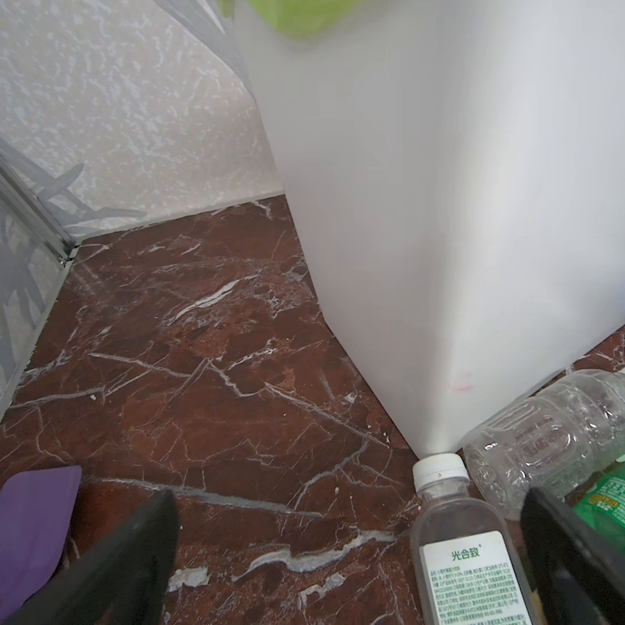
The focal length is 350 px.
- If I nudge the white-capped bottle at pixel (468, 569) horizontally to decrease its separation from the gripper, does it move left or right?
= left
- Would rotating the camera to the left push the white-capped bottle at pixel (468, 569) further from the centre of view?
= yes
